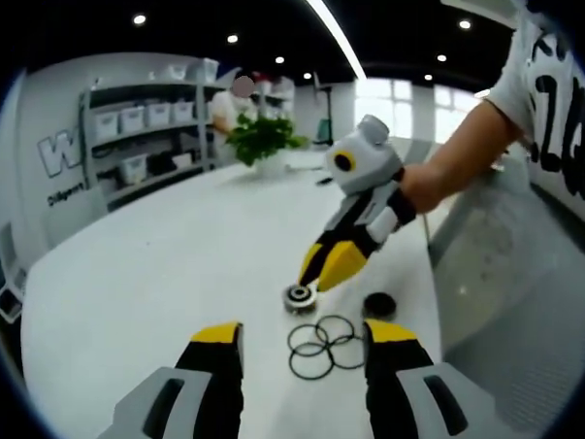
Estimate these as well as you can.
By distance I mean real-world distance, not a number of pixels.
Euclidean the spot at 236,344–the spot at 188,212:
604 mm.
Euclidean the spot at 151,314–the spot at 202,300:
84 mm.
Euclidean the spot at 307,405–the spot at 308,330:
90 mm.
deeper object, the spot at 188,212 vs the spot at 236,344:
The spot at 188,212.
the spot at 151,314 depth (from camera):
221 mm.
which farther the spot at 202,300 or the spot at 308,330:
The spot at 202,300.
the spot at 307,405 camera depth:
125 mm.
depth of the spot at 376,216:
174 mm.
